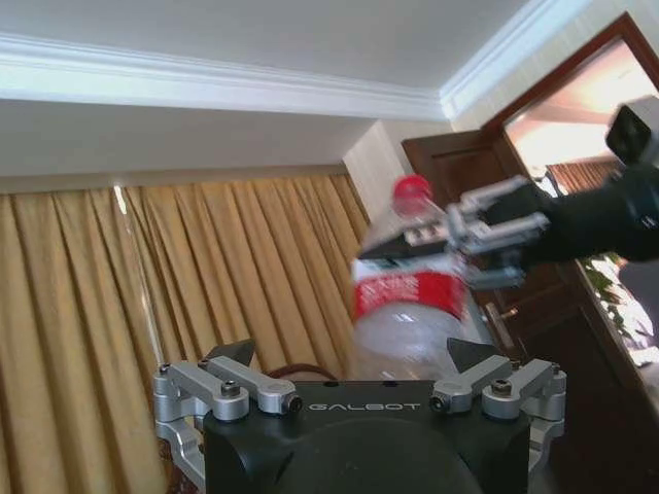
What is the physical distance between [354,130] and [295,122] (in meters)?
0.463

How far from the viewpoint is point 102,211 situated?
85.95 inches

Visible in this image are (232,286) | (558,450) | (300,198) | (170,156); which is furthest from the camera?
(300,198)

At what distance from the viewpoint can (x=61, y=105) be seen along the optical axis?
149.1 cm

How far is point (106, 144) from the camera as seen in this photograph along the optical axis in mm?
1810

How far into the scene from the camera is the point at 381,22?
6.639 ft

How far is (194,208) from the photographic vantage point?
2.519m

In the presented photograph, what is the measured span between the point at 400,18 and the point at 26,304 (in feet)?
7.435

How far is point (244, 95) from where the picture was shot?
1.946 metres

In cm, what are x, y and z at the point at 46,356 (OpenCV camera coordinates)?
(-128.4, 47.2, 181.5)

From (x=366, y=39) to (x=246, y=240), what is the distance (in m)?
1.372

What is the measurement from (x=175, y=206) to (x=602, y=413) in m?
2.588

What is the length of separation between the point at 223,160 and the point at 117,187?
0.618m

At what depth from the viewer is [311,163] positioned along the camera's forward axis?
2749 mm

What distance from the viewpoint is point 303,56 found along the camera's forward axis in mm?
2066

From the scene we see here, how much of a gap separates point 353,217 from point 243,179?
2.967 ft

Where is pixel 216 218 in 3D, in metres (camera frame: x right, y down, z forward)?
(-0.727, -0.214, 2.576)

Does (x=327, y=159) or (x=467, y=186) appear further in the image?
(x=327, y=159)

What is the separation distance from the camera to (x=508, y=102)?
263.8cm

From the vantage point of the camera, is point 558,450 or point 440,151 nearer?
point 558,450

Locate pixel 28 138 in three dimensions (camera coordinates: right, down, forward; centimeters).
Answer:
(-120.9, -45.5, 160.4)

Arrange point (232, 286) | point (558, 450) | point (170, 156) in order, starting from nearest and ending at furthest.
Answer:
1. point (558, 450)
2. point (170, 156)
3. point (232, 286)

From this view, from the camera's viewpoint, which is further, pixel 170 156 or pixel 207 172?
pixel 207 172
